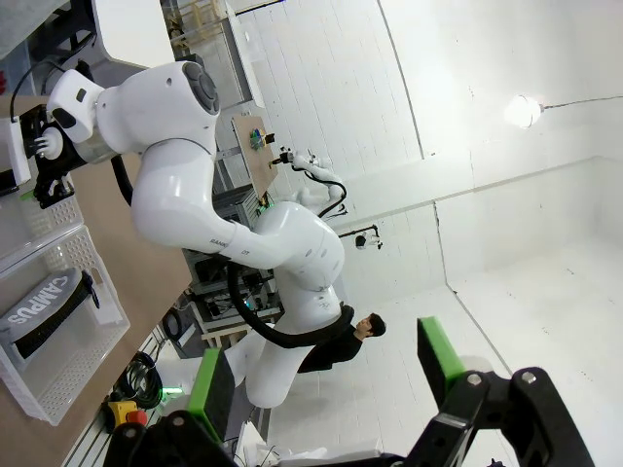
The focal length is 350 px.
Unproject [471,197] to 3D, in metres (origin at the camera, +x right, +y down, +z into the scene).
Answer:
(2.091, -0.553, 4.326)

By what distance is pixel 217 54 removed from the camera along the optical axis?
3529mm

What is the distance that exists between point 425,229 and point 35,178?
4484 millimetres

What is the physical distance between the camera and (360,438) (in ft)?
9.33

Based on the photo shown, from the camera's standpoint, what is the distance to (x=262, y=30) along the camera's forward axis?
3.68m

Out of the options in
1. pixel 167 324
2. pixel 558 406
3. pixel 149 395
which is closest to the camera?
pixel 558 406

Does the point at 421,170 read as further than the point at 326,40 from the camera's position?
Yes

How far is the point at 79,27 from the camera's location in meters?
1.25

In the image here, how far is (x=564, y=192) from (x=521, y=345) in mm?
2548

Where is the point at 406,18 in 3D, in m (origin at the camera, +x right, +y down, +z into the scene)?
(1.124, -2.646, 3.580)

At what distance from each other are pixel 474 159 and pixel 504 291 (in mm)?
1771

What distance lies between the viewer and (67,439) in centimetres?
41.0

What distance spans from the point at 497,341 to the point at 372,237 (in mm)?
1890

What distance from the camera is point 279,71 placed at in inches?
152.06

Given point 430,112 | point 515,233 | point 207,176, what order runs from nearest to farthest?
1. point 207,176
2. point 430,112
3. point 515,233

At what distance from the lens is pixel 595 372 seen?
2.34 m

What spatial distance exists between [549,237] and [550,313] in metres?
1.62

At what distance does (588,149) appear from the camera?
12.982ft

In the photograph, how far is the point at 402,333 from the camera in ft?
13.48

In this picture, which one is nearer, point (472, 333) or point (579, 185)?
point (472, 333)

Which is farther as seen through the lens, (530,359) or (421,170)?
(421,170)

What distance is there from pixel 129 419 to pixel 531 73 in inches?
203.92

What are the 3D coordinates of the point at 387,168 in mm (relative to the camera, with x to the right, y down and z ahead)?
(926, -867, 4249)
